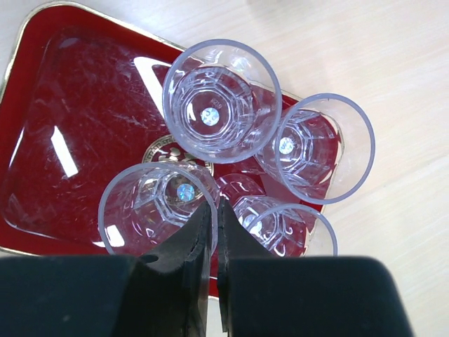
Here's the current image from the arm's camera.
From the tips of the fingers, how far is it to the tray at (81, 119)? 12.0 centimetres
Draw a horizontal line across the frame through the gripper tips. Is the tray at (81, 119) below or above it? above
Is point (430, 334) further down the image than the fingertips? yes
